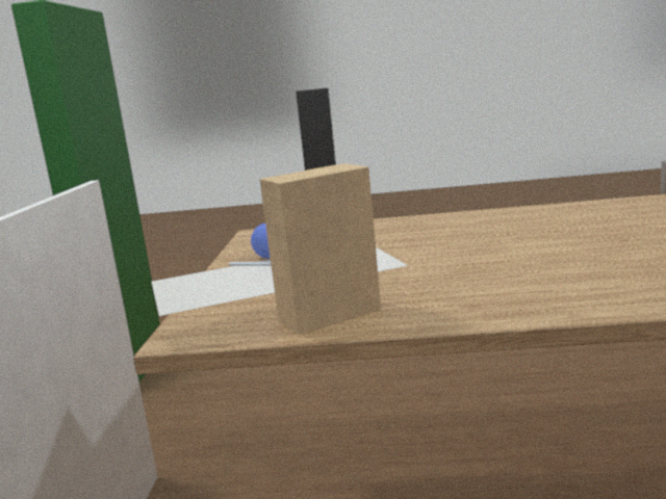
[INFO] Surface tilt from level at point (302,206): 90 deg
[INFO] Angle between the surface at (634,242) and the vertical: 90 deg
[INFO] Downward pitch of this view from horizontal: 15 deg
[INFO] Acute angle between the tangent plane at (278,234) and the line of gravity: 0 deg
